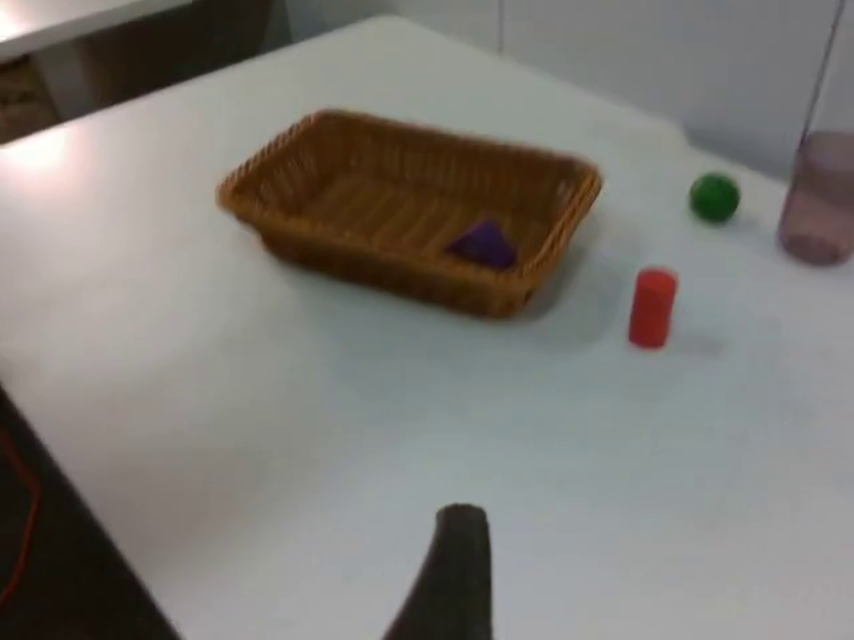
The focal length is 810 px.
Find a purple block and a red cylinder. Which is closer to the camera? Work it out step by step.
Purple block: pixel (482, 246), depth ≈ 67.6 cm
Red cylinder: pixel (657, 283), depth ≈ 58.3 cm
Comparison: 58.3 < 67.6
Closer: red cylinder
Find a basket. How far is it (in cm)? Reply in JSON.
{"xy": [354, 196], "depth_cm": 78.5}
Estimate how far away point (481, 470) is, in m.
0.533
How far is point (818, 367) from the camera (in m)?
0.598
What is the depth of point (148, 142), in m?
0.890
